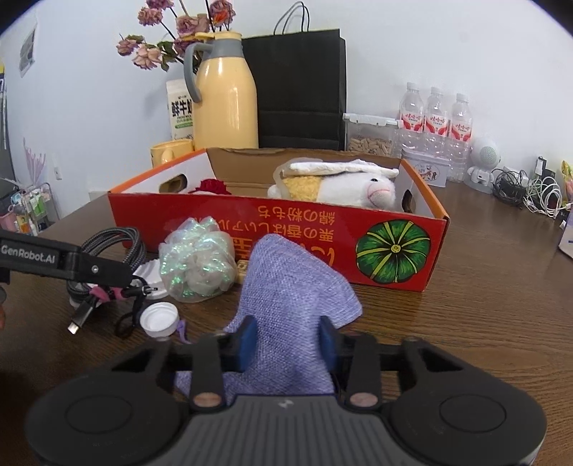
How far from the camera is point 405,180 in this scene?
0.32m

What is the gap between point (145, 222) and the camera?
9.52 inches

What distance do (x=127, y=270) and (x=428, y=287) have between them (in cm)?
24.9

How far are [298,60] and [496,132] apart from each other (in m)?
0.53

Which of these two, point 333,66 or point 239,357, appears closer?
point 239,357

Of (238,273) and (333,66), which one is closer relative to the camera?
(238,273)

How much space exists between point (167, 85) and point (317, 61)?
37.1cm

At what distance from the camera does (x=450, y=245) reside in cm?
28.4

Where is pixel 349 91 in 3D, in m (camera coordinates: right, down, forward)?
(0.158, -0.423, 0.564)

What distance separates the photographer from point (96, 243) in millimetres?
216

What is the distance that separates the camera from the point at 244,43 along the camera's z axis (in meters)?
0.48

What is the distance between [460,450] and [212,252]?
184 mm

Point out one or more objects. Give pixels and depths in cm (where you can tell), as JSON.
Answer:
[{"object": "red box", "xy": [272, 229]}, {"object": "purple pouch", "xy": [287, 287], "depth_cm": 14.4}]

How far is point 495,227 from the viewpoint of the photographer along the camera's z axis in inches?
13.33

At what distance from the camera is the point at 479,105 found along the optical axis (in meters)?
0.45

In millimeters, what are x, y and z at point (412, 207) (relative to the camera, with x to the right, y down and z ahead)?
(138, -57, 266)

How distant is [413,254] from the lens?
7.57 inches

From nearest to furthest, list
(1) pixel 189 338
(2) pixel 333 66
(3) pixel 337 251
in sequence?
(1) pixel 189 338, (3) pixel 337 251, (2) pixel 333 66
